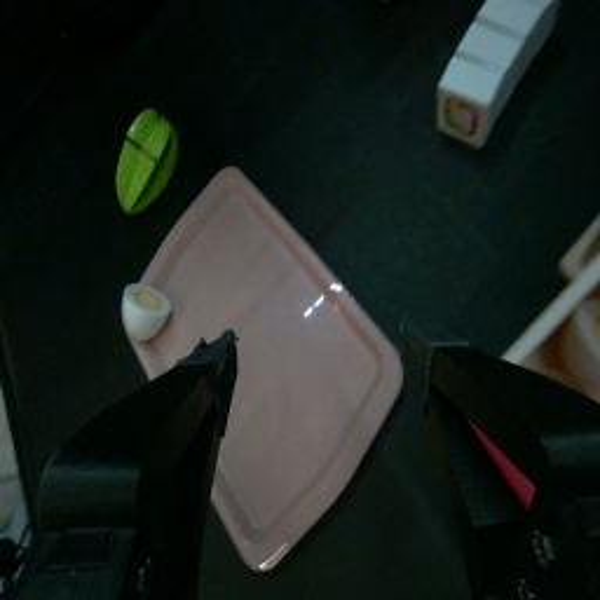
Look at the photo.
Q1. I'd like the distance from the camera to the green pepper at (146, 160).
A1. ~0.351 meters.

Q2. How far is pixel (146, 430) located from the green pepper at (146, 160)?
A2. ~0.317 meters.

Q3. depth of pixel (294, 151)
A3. ~0.331 meters.

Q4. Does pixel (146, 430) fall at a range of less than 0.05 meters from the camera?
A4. No.

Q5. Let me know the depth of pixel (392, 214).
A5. ~0.281 meters.

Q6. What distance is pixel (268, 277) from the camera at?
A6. ~0.303 meters.

